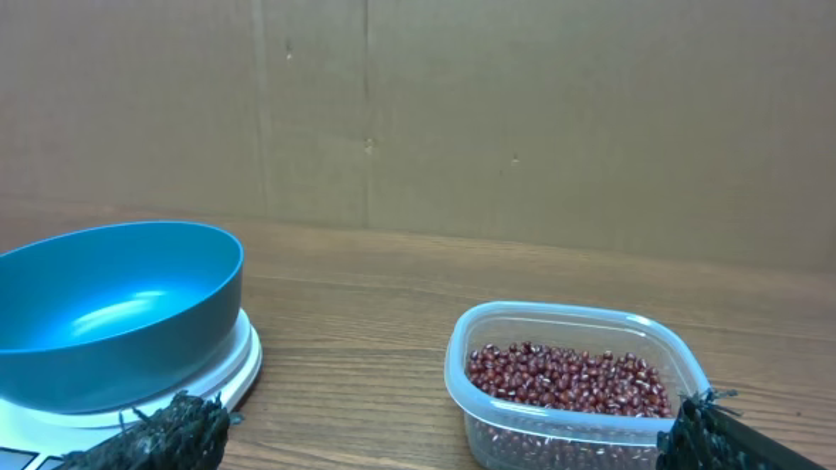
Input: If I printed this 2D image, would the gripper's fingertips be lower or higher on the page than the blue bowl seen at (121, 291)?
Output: lower
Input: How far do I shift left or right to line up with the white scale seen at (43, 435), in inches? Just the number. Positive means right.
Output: -9.8
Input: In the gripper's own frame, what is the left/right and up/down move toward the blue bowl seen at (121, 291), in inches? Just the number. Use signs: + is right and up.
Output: [-10.6, -4.4]
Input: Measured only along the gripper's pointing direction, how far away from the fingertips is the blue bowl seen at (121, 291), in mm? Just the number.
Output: 250
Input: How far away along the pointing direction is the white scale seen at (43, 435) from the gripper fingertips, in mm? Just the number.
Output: 133
